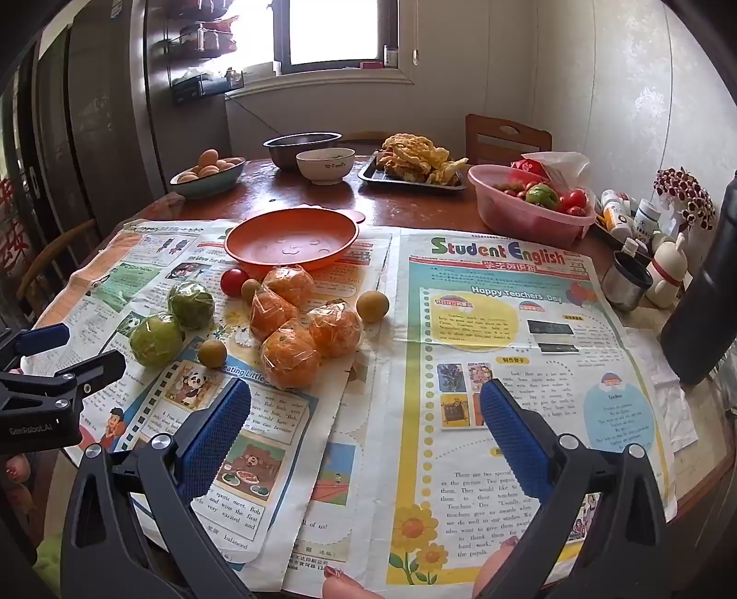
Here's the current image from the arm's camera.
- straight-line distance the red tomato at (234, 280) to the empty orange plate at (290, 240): 10.6 cm
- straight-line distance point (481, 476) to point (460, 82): 142.3 cm
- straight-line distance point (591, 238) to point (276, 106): 133.9 cm
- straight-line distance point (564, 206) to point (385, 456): 40.6 cm
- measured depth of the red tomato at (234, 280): 24.7 cm
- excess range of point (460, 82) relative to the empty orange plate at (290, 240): 60.9 cm
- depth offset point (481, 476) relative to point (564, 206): -18.5 cm
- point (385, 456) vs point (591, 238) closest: point (385, 456)
